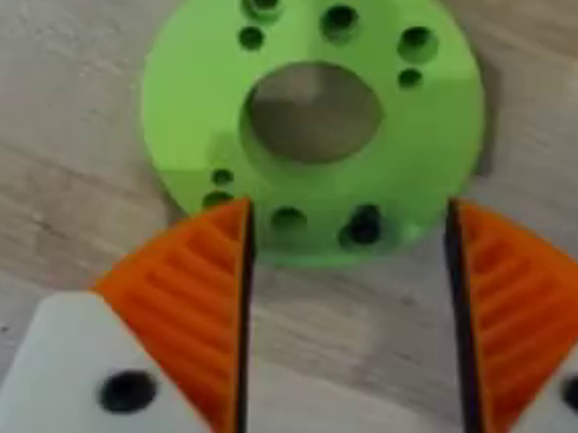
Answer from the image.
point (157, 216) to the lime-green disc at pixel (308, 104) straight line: 6.0 centimetres.
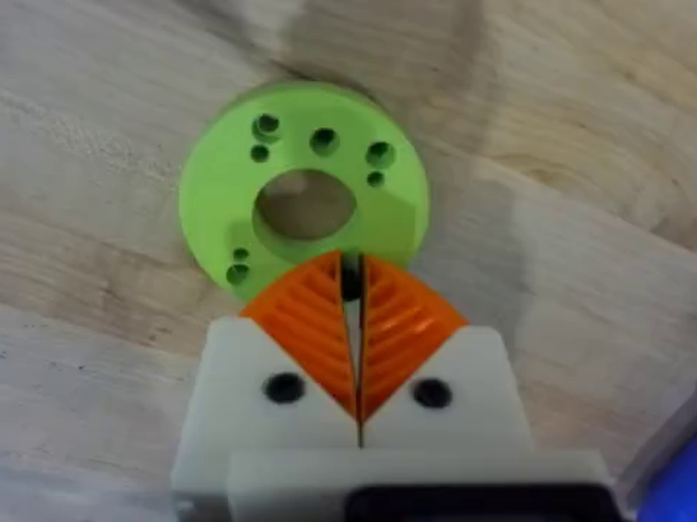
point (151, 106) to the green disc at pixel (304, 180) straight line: 5.9 centimetres.
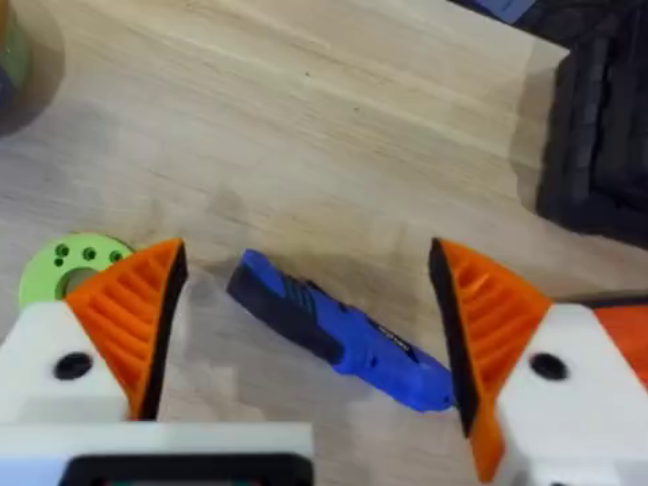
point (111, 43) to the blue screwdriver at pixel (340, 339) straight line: 30.5 centimetres.
